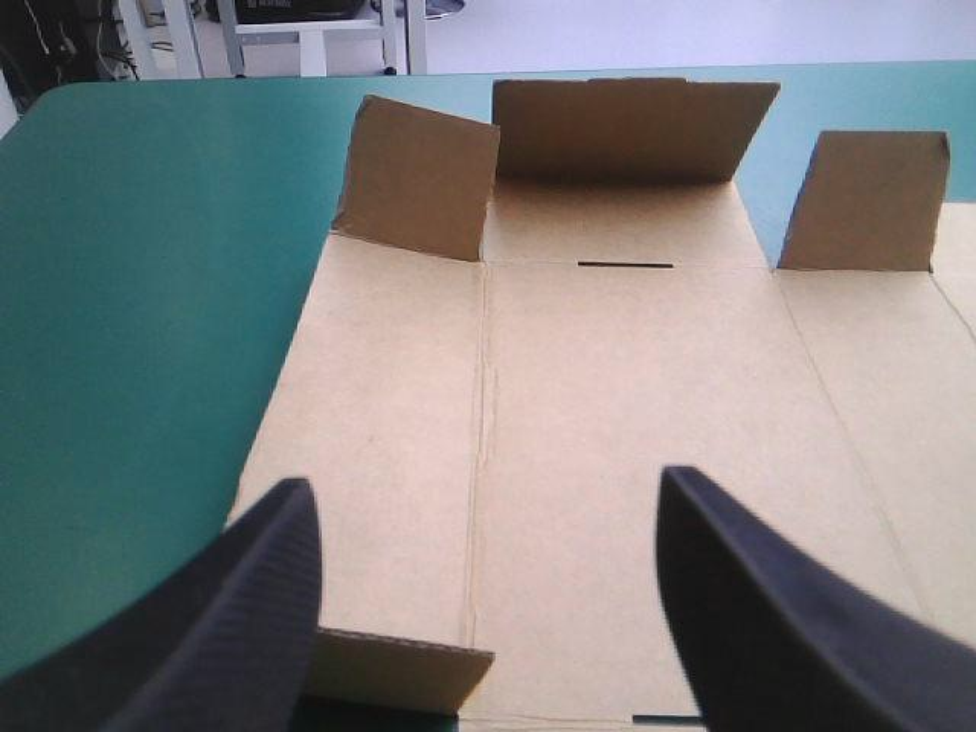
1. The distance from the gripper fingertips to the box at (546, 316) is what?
0.33m.
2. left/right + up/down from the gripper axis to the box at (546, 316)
Right: 0.04m; down: 0.08m.
